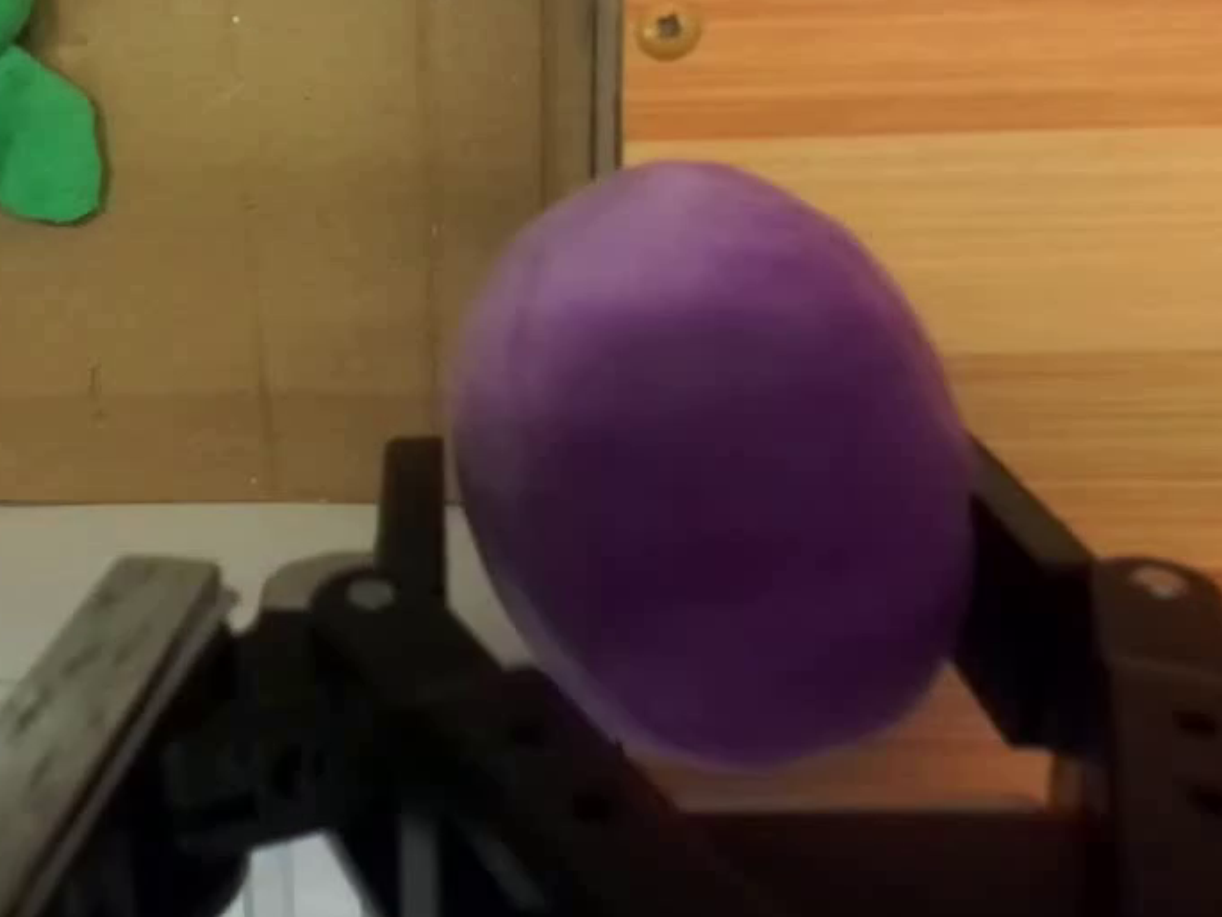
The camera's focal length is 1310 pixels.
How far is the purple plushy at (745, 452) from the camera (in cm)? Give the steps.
True span ≈ 5.4 cm
Edge pixels: (484, 555), (942, 376)
Span in the image = √((942 - 484)² + (555 - 376)²) = 492 px
Depth = focal length × true span / span in the image = 1310 × 5.4 / 492 = 14.4 cm
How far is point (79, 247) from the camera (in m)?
0.291
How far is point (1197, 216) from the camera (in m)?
0.181
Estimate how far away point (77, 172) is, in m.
0.283
